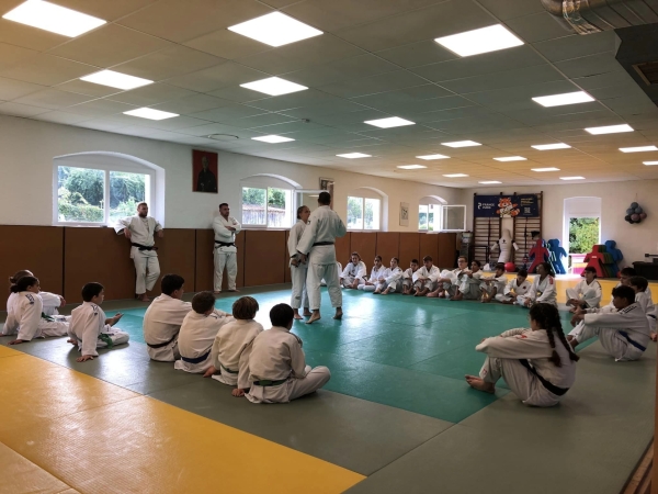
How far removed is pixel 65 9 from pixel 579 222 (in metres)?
16.1

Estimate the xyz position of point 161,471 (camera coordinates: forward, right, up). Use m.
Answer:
(2.58, -0.83, -1.11)

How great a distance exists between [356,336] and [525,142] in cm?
522

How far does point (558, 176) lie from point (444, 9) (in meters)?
11.8

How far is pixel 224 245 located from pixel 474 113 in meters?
5.16

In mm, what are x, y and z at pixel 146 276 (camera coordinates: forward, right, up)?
(8750, -3083, -491)

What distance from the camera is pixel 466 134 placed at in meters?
8.42

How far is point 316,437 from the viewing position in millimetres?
3023

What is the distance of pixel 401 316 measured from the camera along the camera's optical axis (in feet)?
24.1

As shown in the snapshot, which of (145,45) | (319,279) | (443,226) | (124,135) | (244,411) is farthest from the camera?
(443,226)

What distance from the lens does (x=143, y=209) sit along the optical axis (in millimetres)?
8477

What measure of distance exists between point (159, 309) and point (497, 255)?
14.5 m

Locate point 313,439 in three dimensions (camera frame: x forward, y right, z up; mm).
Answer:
(2988, -92, -1110)

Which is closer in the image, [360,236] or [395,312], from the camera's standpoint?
[395,312]

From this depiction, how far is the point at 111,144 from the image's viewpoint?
859cm

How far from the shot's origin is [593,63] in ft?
15.8

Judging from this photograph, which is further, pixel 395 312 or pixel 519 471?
pixel 395 312

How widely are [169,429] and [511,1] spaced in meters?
3.62

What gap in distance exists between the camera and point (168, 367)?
4.52m

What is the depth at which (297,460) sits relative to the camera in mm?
2709

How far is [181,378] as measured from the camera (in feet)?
13.8

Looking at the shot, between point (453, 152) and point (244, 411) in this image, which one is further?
point (453, 152)

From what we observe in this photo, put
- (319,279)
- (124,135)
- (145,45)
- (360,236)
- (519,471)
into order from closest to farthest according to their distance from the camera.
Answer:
1. (519,471)
2. (145,45)
3. (319,279)
4. (124,135)
5. (360,236)
